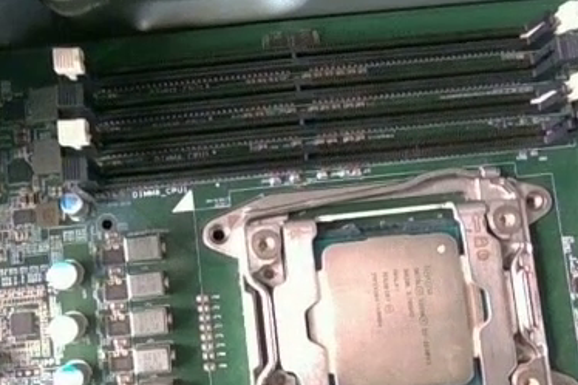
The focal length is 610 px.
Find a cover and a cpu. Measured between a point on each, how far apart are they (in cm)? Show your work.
Cover: pixel (506, 293), depth ~ 17.2 cm
Cpu: pixel (394, 310), depth ~ 16.9 cm
Gap in the image plane ~ 3.3 cm
Depth gap = 17.2 - 16.9 = 0.3 cm
Total distance = sqrt(gap in the image plane**2 + depth gap**2) = sqrt(3.3**2 + 0.3**2) = 3.3 cm
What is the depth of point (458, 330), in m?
0.169
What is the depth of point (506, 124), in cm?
18.2
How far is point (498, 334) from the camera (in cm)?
17.0
